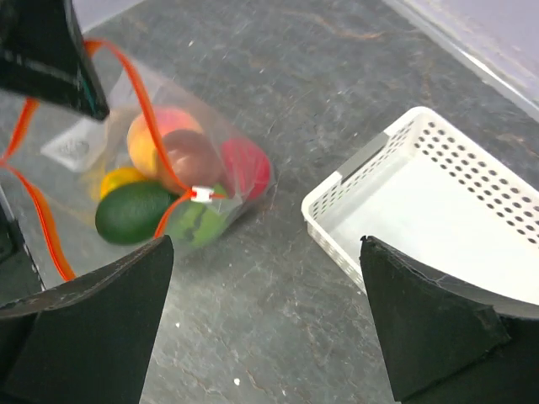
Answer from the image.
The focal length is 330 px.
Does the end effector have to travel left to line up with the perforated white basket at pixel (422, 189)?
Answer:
No.
